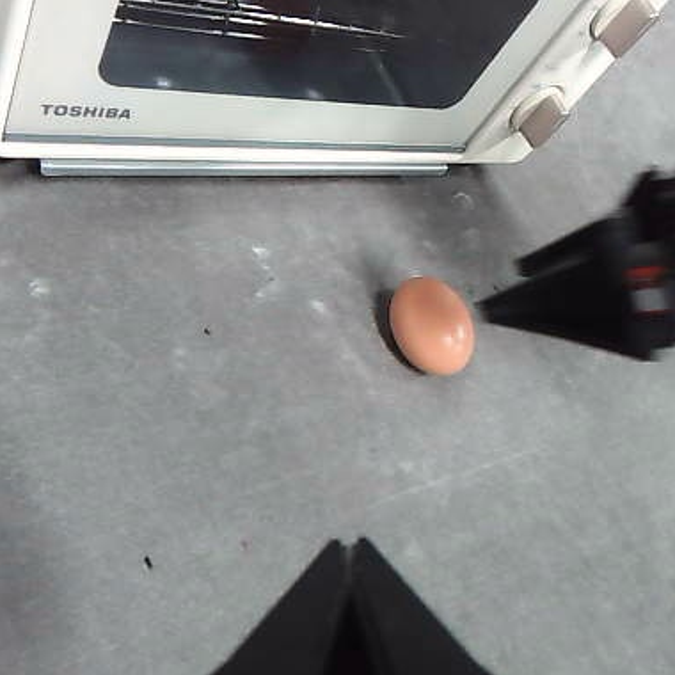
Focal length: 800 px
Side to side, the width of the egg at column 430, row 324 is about 4.9 cm.
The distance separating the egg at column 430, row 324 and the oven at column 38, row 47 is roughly 23.6 cm.
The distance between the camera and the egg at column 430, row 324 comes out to 45.0 cm.
